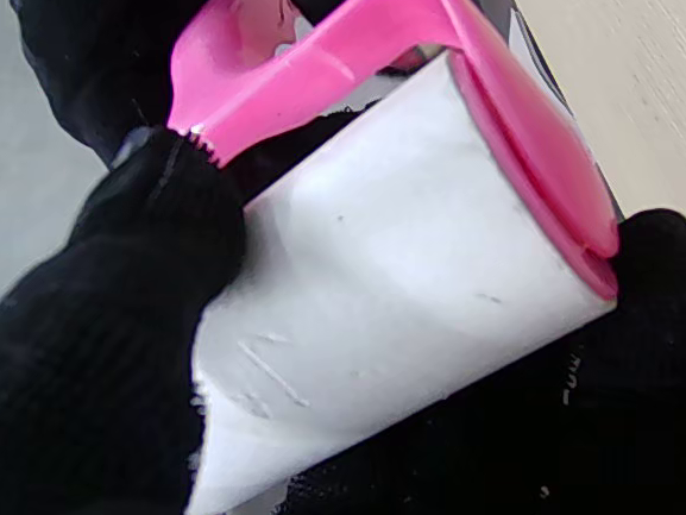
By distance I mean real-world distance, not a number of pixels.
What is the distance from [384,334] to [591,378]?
0.034 metres

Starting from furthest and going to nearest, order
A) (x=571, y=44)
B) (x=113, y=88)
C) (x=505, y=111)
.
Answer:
1. (x=571, y=44)
2. (x=113, y=88)
3. (x=505, y=111)

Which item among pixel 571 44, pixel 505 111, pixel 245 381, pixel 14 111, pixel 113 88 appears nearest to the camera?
pixel 505 111

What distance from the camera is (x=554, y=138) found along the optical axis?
0.307ft

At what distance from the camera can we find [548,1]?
20.31 inches

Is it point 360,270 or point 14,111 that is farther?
point 14,111

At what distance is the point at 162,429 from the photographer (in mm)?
71

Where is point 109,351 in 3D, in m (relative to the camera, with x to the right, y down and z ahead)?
(-0.024, 0.010, 0.069)

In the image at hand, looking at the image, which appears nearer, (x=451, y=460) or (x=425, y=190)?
(x=425, y=190)

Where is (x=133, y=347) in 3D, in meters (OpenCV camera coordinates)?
(-0.022, 0.010, 0.071)

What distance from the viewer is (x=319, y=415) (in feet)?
0.362

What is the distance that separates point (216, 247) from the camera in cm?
8.9

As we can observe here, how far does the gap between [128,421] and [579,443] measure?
0.069 meters

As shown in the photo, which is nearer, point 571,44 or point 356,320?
point 356,320

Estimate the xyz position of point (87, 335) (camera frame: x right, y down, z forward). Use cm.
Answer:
(-2.6, 0.8, 6.8)

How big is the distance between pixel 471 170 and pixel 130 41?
0.099 meters

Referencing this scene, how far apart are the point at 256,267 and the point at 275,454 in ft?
0.118

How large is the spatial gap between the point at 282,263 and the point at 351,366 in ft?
0.065

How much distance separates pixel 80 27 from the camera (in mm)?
149

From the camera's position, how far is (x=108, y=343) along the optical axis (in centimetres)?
6.9

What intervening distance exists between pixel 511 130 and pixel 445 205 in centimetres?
1.4

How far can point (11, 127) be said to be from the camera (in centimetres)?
72.1

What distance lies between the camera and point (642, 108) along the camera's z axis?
407 mm
